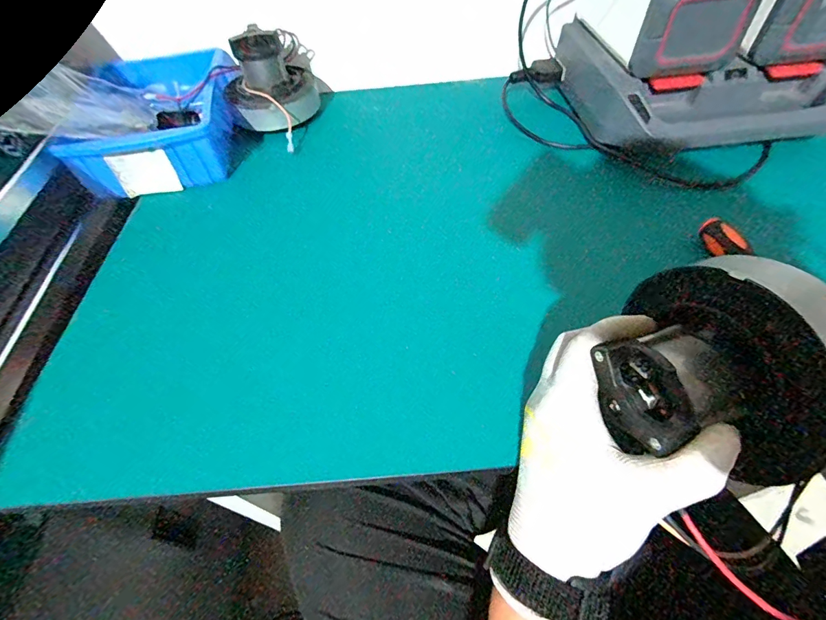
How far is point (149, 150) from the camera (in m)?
0.49
